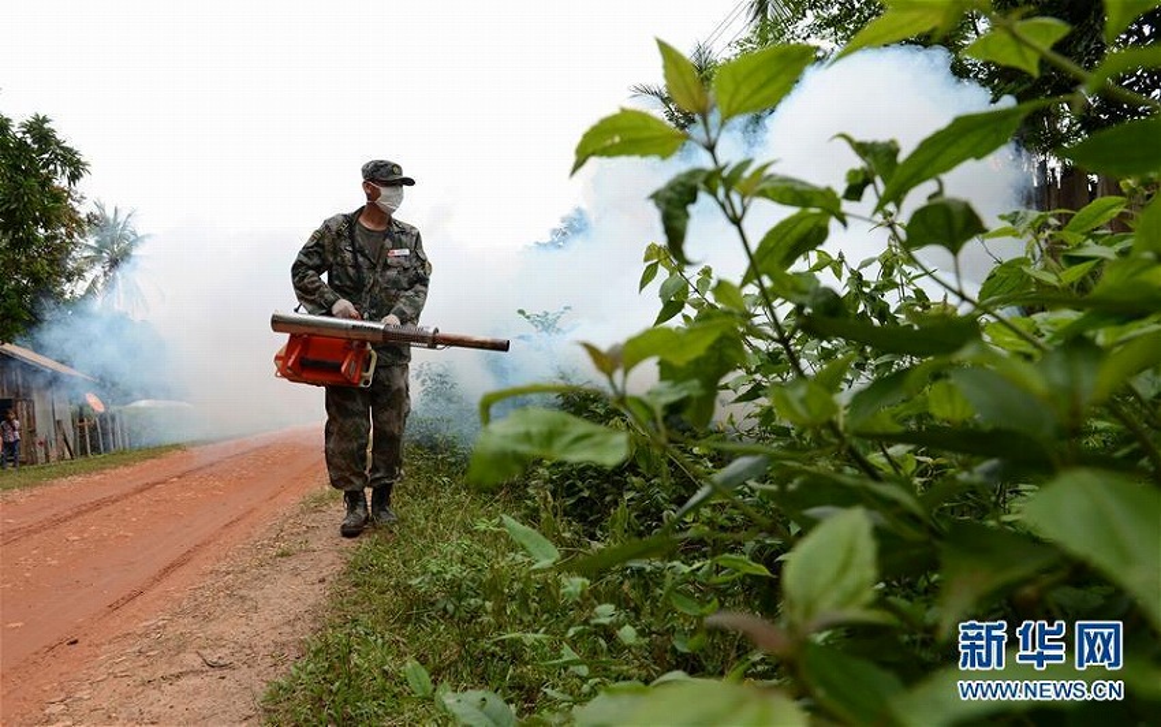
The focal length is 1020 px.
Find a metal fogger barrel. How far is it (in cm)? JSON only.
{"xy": [353, 347], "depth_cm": 449.9}
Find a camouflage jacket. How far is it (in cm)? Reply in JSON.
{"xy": [364, 273], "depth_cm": 485.7}
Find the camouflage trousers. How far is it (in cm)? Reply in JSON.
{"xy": [368, 431], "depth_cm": 479.1}
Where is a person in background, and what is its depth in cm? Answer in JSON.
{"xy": [368, 291], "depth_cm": 487.8}
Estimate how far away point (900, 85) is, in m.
6.060
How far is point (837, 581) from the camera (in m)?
1.395
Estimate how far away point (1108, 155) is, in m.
1.533
